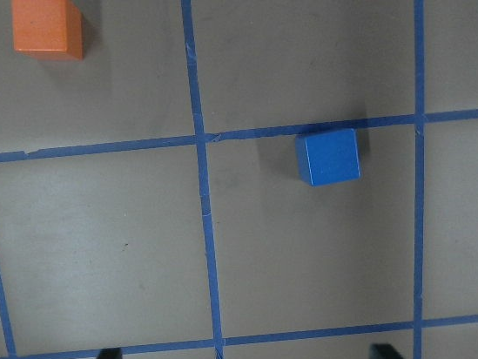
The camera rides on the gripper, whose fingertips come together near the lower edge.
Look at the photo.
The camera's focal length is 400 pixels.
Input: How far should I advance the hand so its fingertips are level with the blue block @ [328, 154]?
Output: About 0.243 metres.
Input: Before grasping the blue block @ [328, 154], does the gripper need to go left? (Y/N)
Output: N
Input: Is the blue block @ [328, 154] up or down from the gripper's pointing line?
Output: Up.
